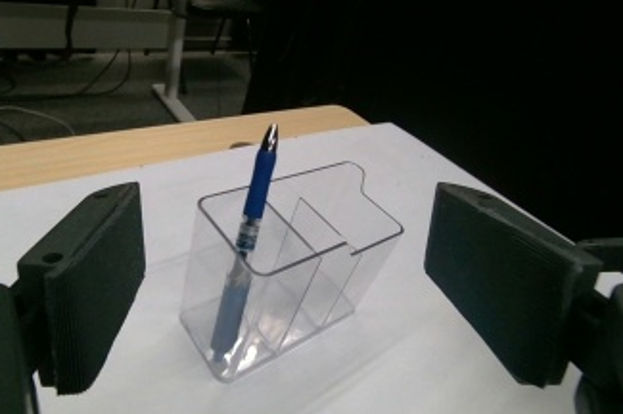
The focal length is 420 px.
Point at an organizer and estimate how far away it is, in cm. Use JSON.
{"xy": [290, 307], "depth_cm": 23.6}
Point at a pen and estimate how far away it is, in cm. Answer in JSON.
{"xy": [236, 284], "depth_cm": 20.7}
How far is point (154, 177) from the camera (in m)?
0.40
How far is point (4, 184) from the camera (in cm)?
37.0
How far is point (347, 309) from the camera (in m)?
0.31
